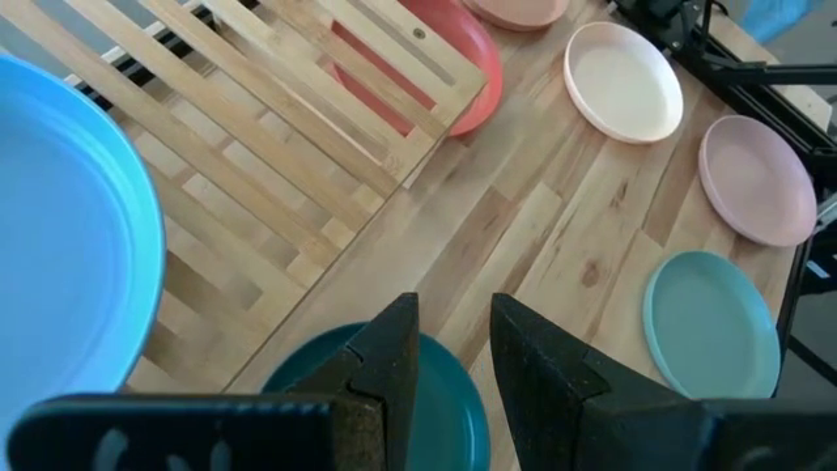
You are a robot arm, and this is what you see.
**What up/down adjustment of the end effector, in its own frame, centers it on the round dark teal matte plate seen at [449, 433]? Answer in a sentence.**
In the gripper's frame, the vertical correction needed to align with the round dark teal matte plate seen at [449, 433] is 23.0 centimeters down.

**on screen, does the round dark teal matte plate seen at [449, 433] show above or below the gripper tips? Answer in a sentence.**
The round dark teal matte plate seen at [449, 433] appears below the gripper tips in the camera image.

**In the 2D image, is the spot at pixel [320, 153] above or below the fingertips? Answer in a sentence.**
In the 2D image, the spot at pixel [320, 153] is above the fingertips.

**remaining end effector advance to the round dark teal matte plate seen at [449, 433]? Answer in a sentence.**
Depth-wise, along the approach, the round dark teal matte plate seen at [449, 433] lies in front of the fingers by 19.3 centimeters.

